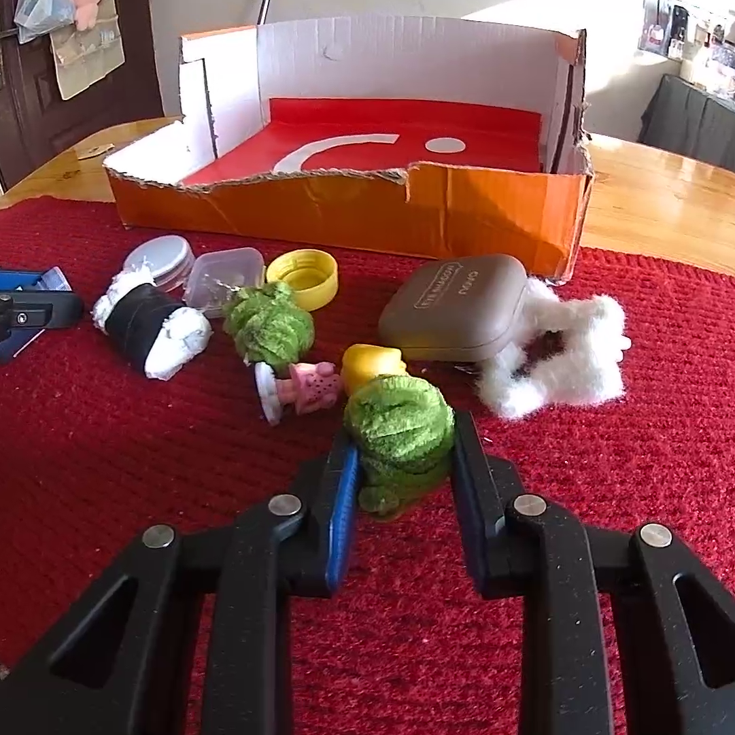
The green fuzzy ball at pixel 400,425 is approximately 2.4cm in width.
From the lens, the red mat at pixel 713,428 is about 12.6cm away.
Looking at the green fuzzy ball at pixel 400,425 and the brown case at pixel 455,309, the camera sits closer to the green fuzzy ball.
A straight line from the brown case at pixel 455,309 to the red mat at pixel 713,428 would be 11.3cm long.
